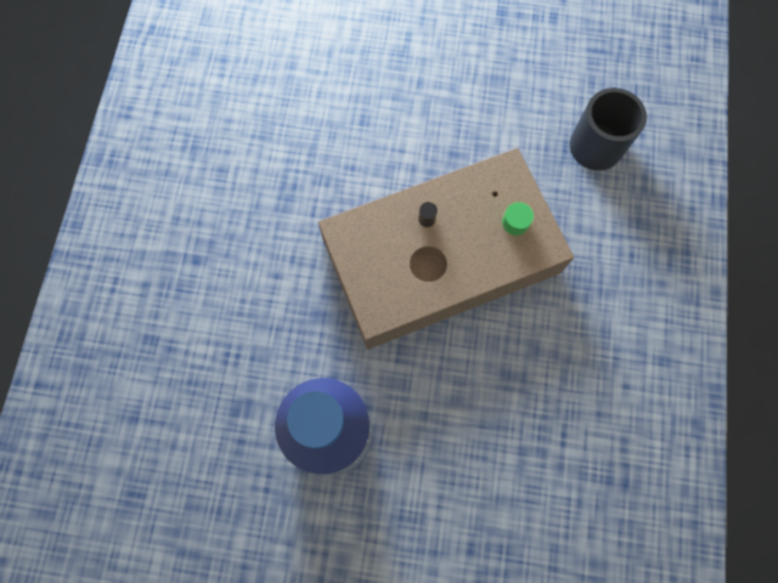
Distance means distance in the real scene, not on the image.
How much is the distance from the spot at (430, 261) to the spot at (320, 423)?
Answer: about 0.183 m
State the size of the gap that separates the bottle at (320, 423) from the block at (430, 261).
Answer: about 0.039 m
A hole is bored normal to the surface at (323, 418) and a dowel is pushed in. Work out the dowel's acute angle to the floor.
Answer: about 90 degrees
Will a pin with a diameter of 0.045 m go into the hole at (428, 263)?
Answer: no
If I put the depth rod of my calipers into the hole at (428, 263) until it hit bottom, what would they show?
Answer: about 0.015 m
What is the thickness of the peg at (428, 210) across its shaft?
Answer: about 0.013 m
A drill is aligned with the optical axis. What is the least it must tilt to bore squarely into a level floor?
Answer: about 16 degrees
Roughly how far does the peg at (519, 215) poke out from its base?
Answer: about 0.014 m
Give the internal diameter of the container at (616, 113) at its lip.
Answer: about 0.039 m
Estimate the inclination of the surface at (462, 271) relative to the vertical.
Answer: about 90 degrees
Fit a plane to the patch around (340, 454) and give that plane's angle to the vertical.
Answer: about 30 degrees
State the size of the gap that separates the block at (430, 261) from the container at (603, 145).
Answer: about 0.054 m
